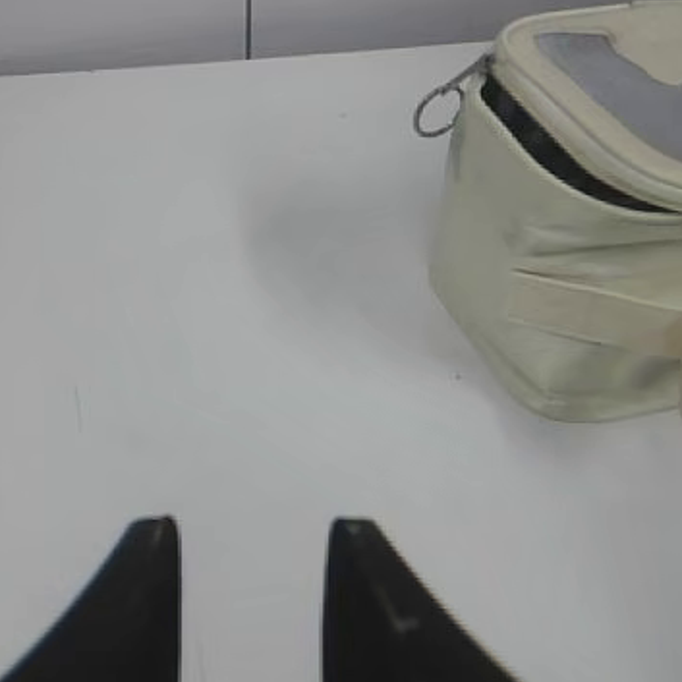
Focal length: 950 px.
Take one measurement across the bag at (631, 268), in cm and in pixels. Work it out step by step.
Physical size ≈ 19.3 cm
Edge pixels: (631, 2), (631, 416)
Size in the image = 416 − 2 = 414 px
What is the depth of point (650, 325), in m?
0.396
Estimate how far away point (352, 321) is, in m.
0.503
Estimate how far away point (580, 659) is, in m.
0.367
